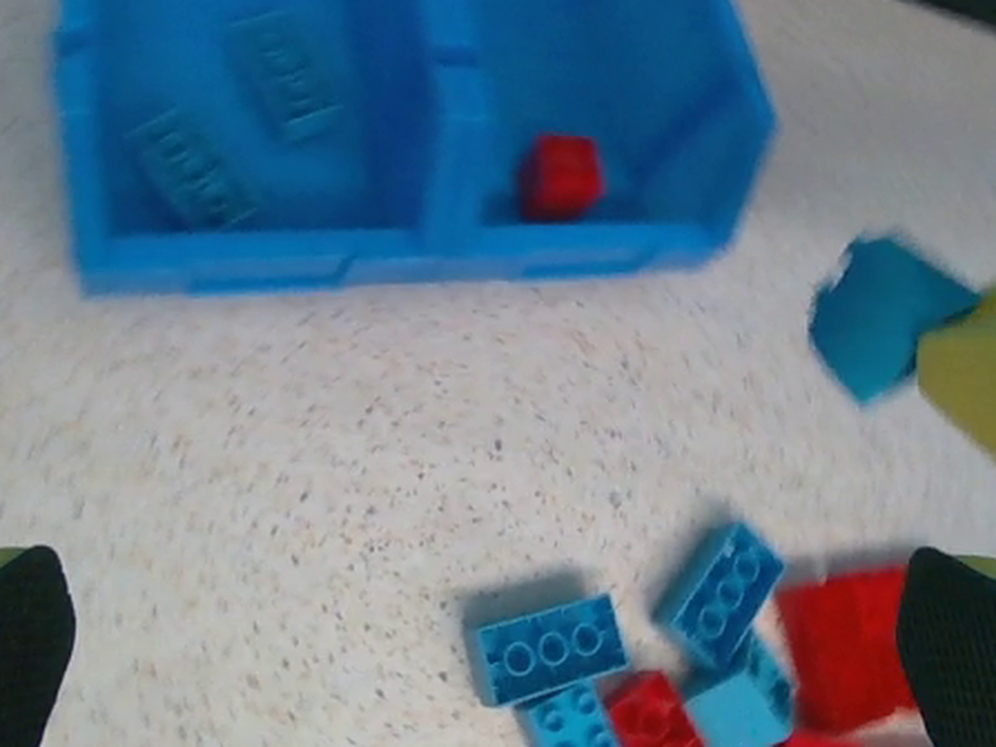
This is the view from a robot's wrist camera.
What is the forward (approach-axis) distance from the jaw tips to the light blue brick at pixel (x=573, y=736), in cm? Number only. 16.4
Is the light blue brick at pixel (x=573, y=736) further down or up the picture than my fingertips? down
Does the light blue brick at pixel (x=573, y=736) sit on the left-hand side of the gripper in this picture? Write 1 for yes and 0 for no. 0
